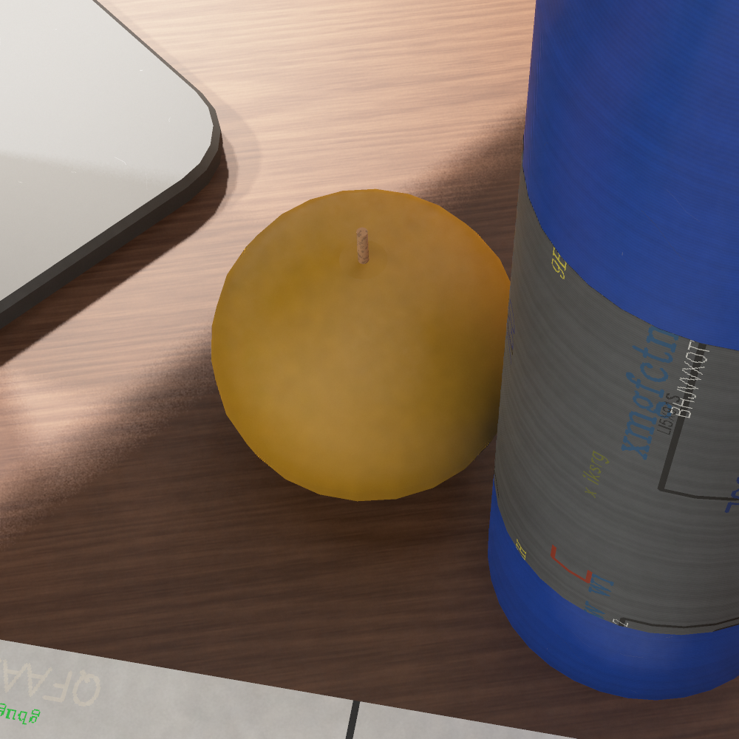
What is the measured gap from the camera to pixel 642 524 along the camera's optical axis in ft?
0.93

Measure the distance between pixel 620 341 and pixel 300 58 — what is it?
10.00 inches

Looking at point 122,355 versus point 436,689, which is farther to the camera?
point 122,355

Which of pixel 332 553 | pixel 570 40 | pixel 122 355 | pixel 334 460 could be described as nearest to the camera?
pixel 570 40

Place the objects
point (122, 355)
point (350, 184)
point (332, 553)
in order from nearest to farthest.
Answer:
point (332, 553) < point (122, 355) < point (350, 184)

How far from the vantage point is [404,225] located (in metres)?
0.35

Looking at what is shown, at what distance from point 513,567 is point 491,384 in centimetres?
4.2

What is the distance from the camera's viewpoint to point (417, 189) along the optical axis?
44.0 centimetres

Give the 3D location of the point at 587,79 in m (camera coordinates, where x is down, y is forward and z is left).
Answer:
(-0.040, 0.208, -0.030)

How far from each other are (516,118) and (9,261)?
0.15 metres

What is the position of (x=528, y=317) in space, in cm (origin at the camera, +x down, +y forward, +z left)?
(-0.9, 26.7, -2.8)

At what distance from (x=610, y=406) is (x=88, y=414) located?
186 mm

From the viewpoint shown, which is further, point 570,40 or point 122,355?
point 122,355

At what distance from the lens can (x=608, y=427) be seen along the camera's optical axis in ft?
0.86

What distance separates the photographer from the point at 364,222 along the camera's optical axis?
13.65 inches

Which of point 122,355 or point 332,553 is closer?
point 332,553

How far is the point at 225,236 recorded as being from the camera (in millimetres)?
433

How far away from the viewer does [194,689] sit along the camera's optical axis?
0.36 meters

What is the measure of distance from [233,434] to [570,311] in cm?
16.7

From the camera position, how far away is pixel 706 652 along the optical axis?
0.33 metres

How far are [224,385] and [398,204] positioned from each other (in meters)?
0.06

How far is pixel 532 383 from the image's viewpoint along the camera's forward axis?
0.912ft

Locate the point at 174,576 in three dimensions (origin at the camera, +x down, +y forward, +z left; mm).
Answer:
(52, 376, 49)
